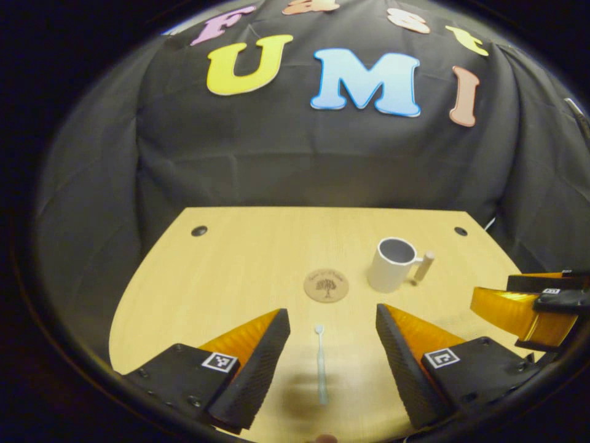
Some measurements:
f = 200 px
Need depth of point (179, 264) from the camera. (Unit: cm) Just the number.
47.4
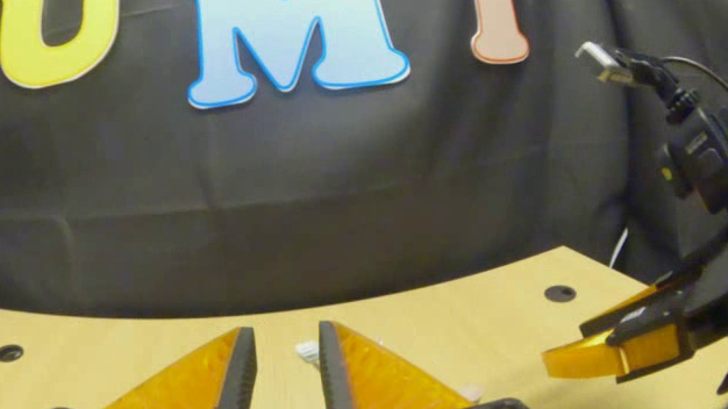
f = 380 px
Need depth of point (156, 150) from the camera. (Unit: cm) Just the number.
58.6
